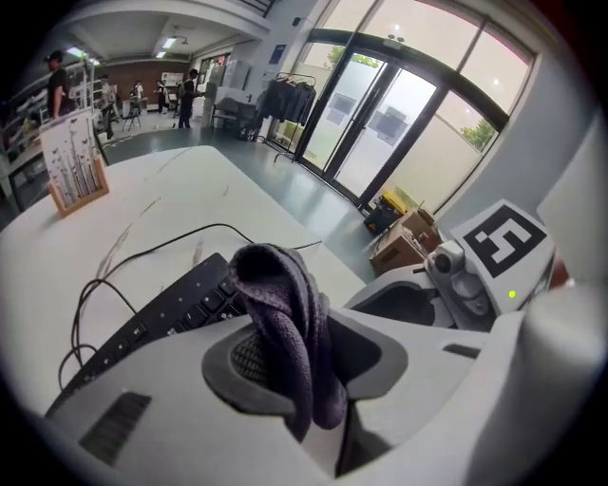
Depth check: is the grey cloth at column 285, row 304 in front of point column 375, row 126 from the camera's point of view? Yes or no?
Yes.
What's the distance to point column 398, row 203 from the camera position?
Maybe 176.6 cm.
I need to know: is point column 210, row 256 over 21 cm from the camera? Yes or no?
No.
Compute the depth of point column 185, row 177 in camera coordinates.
It's roughly 20.7 cm from the lens.
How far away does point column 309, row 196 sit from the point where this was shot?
About 197.3 cm.
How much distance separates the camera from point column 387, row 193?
Looks like 189.4 cm.
